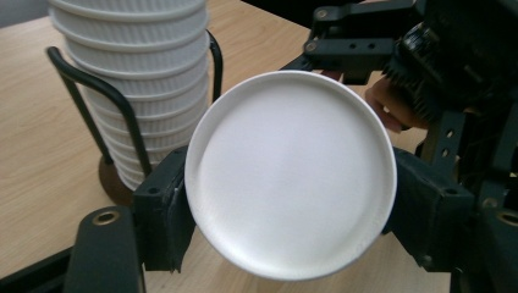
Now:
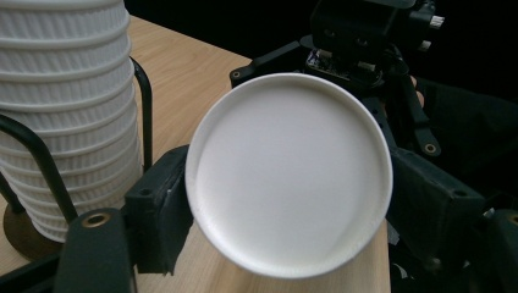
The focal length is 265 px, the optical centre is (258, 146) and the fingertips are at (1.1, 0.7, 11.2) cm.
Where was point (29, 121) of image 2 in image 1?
[122, 87]
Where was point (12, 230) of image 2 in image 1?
[105, 177]
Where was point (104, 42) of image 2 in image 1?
[186, 15]
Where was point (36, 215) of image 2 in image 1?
[121, 168]
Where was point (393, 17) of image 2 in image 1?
out of view
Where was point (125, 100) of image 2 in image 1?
[199, 72]
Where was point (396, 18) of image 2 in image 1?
out of view
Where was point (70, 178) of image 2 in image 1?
[149, 140]
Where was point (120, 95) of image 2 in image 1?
[195, 67]
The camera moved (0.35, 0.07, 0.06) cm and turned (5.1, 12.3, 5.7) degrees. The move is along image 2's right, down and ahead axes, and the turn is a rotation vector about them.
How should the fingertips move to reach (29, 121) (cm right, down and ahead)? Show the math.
Same point in image 1: (122, 87)
Lens distortion: small
Without the rotation = (122, 87) rotated by (-5.1, -12.3, -5.7) degrees = (38, 123)
Disparity in x = 38 - 29 = 9 px, too small to triangulate
Depth by eye: about 12.0 cm
Right of the camera = (x - centre x) * depth / focal length = (29 - 258) * 12.0 / 265 = -10.4 cm
Down from the camera = (y - centre y) * depth / focal length = (121 - 146) * 12.0 / 265 = -1.1 cm
From the fingertips = (right, down, depth) - fingertips = (-10.4, -1.1, 12.0) - (1.1, 0.7, 11.2) = (-11.5, -1.8, 0.8) cm
Would the fingertips close on that exact spot? no
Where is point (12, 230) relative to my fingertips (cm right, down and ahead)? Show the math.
Same point in image 1: (105, 177)
Lens distortion: small
Without the rotation = (105, 177) rotated by (-5.1, -12.3, -5.7) degrees = (19, 230)
Disparity in x = 19 - 12 = 7 px, too small to triangulate
Depth by eye: about 18.7 cm
Right of the camera: about -17.5 cm
Down from the camera: about 6.0 cm
From the fingertips = (right, down, depth) - fingertips = (-17.5, 6.0, 18.7) - (1.1, 0.7, 11.2) = (-18.6, 5.3, 7.5) cm
Would the fingertips close on that exact spot? no
